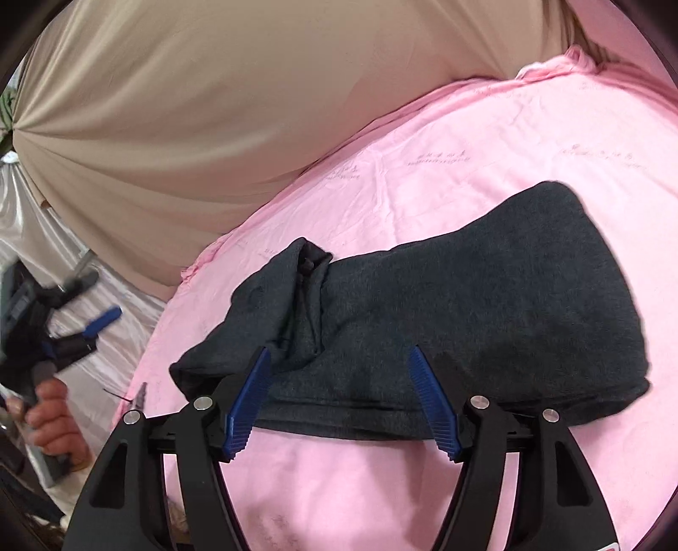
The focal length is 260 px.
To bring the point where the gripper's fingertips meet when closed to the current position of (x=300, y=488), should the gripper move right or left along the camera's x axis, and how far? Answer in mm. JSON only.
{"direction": "left", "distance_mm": 28}

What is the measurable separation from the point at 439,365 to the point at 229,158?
20.94 inches

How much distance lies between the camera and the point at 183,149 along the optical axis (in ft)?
1.361

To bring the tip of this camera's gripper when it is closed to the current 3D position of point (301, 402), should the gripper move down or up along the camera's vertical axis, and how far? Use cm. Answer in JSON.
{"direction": "down", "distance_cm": 4.7}

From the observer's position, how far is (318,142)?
46.7cm

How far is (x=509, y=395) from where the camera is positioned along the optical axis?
0.094 m

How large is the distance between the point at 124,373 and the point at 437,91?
1.209m

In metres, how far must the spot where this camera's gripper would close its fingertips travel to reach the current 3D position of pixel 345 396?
0.042

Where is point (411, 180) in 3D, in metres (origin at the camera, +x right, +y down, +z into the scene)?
(0.073, -0.106, 0.247)

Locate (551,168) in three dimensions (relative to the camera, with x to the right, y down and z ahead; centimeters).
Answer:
(16.5, -9.0, 14.0)

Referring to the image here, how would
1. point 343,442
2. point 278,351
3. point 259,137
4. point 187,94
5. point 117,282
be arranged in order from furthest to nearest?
point 117,282 → point 259,137 → point 187,94 → point 278,351 → point 343,442

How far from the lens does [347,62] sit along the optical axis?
12.56 inches

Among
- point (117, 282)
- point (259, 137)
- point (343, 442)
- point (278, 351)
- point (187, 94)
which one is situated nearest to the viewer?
point (343, 442)

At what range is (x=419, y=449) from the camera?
11.8 cm

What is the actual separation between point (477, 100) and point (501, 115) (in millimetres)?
80

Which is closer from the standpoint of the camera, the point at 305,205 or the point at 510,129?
the point at 510,129

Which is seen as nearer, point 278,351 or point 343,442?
point 343,442

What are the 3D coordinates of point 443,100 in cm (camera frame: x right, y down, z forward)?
(16.8, -29.8, 32.2)

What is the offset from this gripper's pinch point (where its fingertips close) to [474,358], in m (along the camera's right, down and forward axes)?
(0.066, 0.001, -0.014)

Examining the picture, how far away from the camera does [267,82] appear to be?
13.37 inches

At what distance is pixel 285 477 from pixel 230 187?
549 millimetres

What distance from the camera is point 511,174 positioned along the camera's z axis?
0.166 metres

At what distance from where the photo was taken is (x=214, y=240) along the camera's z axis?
0.587 meters

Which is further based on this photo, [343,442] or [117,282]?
[117,282]

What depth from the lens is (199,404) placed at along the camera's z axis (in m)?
0.067

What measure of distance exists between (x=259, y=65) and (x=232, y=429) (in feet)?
1.595

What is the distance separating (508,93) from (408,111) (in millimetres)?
184
